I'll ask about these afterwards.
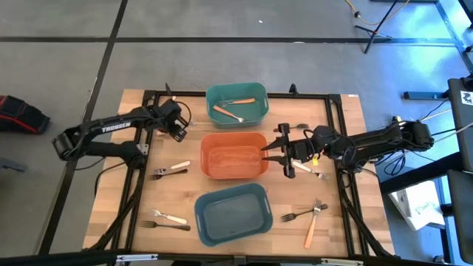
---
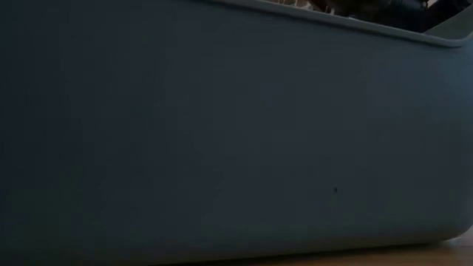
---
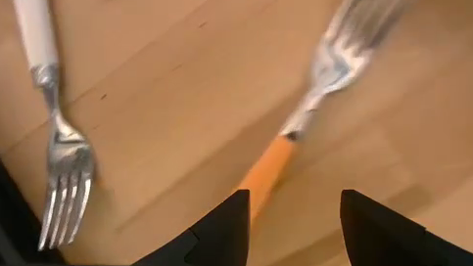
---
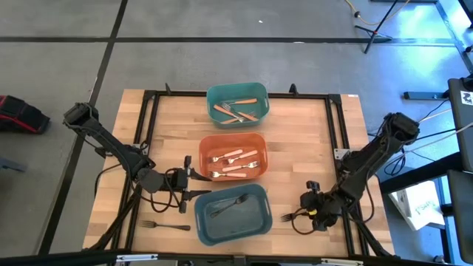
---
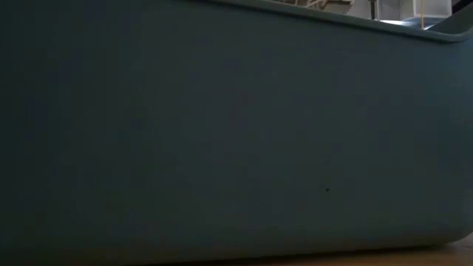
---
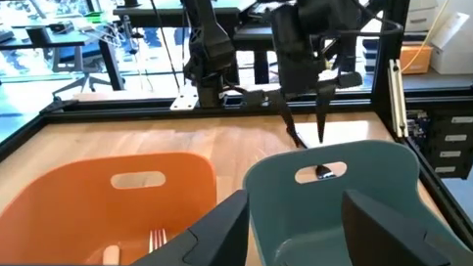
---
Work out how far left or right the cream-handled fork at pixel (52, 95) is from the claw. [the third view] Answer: Left by 0.122 metres.
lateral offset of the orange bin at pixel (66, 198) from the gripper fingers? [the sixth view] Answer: Left by 0.227 metres.
